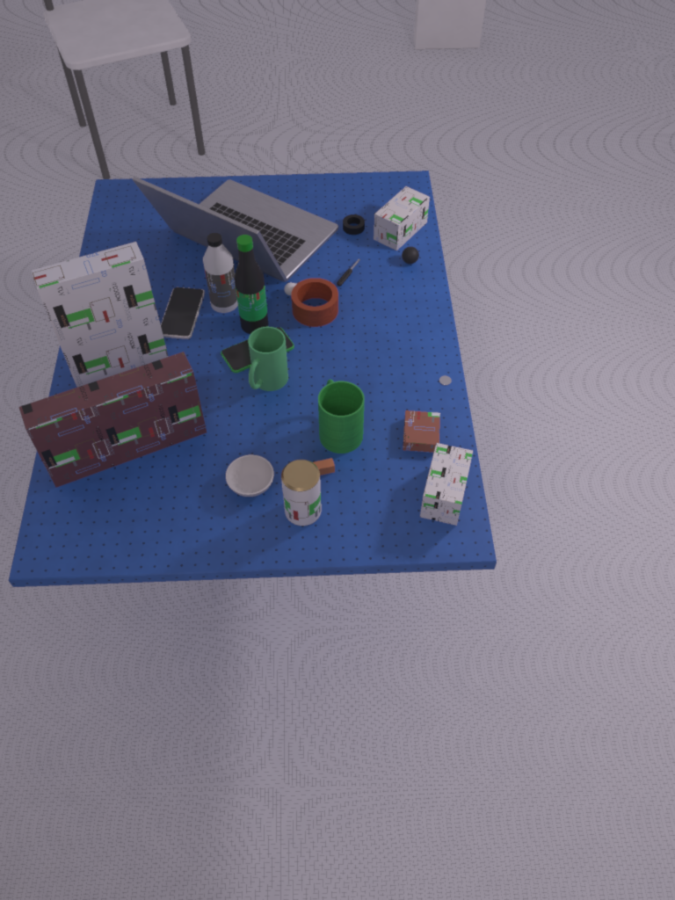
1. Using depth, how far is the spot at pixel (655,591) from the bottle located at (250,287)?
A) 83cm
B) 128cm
B) 128cm
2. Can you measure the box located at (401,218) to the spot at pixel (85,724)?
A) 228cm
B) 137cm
B) 137cm
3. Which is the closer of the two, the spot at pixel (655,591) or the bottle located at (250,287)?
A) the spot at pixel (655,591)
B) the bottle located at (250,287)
B) the bottle located at (250,287)
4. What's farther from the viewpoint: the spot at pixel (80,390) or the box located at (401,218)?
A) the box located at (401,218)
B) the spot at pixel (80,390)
A) the box located at (401,218)
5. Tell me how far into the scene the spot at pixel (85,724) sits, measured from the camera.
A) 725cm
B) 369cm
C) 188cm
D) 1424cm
C) 188cm
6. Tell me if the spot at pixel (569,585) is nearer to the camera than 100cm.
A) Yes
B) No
B) No
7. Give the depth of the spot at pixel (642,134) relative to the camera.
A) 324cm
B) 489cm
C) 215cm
A) 324cm
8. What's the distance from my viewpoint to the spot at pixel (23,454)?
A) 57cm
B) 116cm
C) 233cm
C) 233cm
